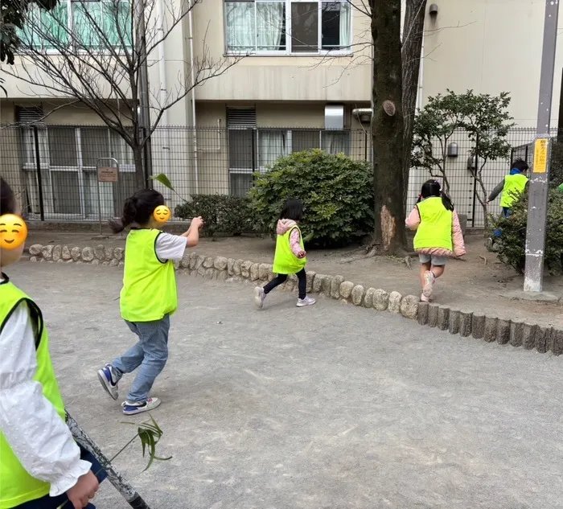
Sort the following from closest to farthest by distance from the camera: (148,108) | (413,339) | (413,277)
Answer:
(413,339) → (413,277) → (148,108)

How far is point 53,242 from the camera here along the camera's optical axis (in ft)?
34.3

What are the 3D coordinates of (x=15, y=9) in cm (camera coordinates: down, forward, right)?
(-420, 889, -456)

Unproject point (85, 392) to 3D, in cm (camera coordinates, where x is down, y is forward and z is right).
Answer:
(106, 398, -150)

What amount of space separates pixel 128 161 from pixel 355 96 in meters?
5.75

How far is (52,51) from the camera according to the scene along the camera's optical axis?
1152 cm

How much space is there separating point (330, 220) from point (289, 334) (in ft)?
11.7

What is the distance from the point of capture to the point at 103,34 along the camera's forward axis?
8.52 metres

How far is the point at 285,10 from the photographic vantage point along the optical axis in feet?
41.7

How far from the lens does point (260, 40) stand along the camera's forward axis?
42.1ft

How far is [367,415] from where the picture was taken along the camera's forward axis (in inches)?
140

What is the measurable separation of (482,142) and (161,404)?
8.67 m

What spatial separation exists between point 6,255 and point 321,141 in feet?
37.4

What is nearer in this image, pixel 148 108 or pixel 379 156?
pixel 379 156

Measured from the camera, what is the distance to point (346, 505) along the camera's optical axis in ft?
8.48

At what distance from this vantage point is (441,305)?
5473mm

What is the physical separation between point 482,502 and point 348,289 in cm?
391

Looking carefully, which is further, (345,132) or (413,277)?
(345,132)

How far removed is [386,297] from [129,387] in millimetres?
3134

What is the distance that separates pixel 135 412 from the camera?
3598mm

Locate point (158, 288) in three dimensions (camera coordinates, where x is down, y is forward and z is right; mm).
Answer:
(232, 3566, -849)

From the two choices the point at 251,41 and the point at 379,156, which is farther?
the point at 251,41

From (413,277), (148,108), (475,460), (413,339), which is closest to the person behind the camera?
(475,460)
